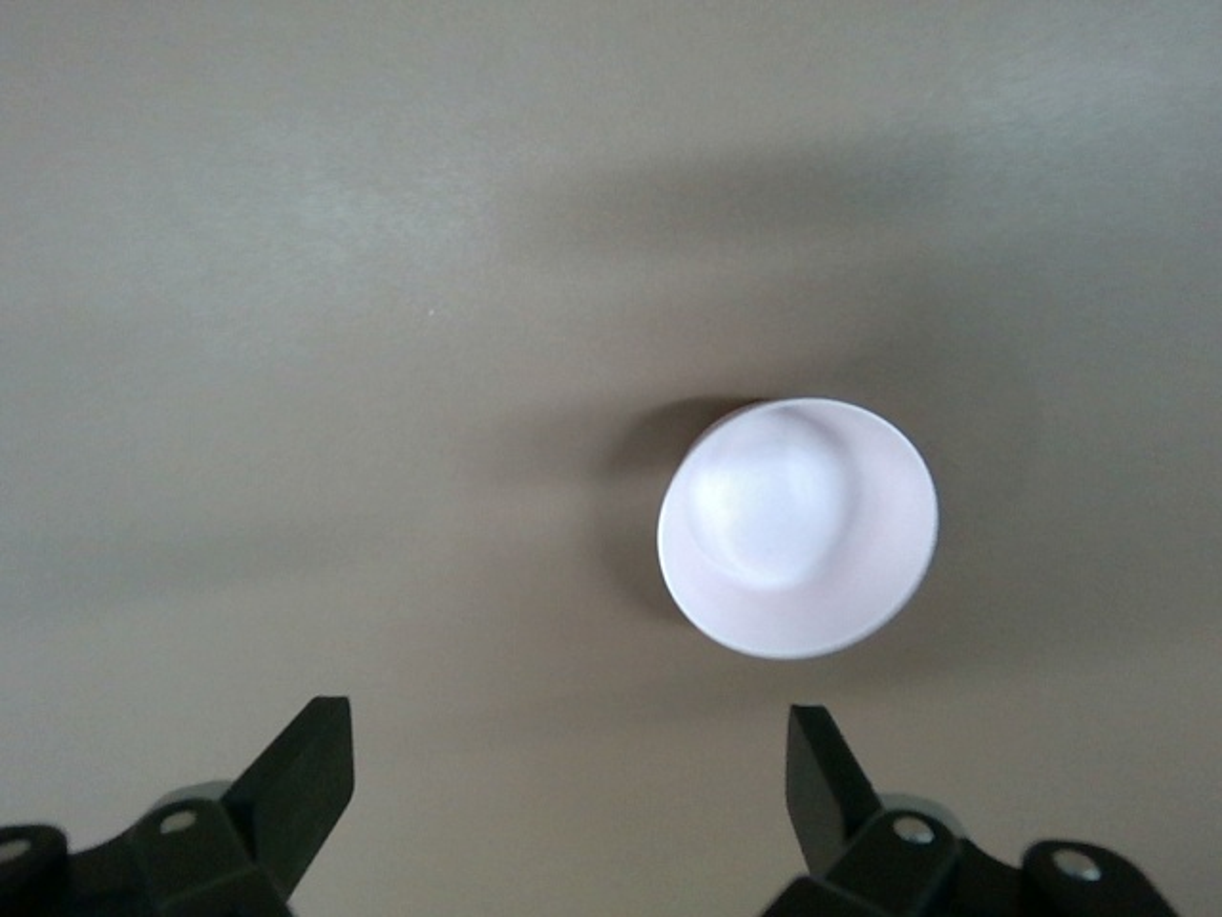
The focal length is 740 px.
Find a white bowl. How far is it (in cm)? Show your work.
Position in the image: (799, 511)
Edge pixels: (797, 400), (797, 658)
Span in the image = 658 - 400 = 258 px
Physical span ≈ 11.6 cm
Depth = focal length * physical span / span in the image = 740 * 11.6 / 258 = 33.3 cm
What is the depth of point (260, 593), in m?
0.359
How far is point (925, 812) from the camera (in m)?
0.108
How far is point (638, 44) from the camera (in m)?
0.292
